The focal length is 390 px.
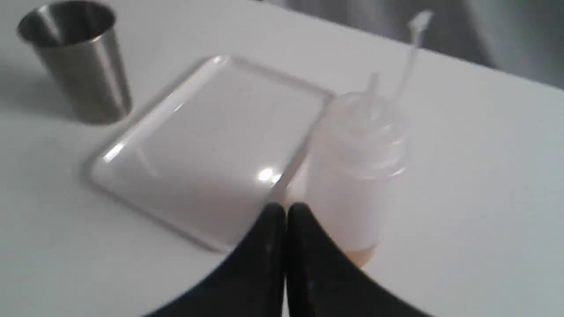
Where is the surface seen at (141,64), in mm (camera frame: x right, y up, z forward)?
(-192, 116, 539)

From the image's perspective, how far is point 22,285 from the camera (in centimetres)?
33.2

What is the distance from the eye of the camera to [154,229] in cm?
37.6

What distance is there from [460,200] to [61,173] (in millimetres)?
421

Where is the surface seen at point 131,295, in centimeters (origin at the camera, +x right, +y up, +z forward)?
(-12.8, -12.3, 33.4)

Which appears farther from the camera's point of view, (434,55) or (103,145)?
(434,55)

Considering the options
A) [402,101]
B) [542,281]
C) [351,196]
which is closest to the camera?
[351,196]

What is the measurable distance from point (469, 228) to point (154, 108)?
14.68 inches

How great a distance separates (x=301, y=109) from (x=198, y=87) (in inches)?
5.44

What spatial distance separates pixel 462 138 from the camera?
0.488 meters

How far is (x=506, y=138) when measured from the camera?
49.5 centimetres

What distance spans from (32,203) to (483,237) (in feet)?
1.462

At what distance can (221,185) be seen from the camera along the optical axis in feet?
1.363

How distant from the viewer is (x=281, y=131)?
47.3 cm

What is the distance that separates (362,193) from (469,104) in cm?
34.4

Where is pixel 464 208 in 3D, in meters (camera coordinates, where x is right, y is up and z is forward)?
(0.192, -0.062, 0.419)

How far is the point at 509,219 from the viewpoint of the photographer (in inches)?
16.34

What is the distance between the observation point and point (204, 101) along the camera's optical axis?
0.499 metres

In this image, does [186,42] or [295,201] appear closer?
[295,201]

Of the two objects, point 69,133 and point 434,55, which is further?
point 434,55

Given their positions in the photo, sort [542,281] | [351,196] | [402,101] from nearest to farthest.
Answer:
[351,196], [542,281], [402,101]

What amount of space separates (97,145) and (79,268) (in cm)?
14.6

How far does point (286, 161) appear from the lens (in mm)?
444
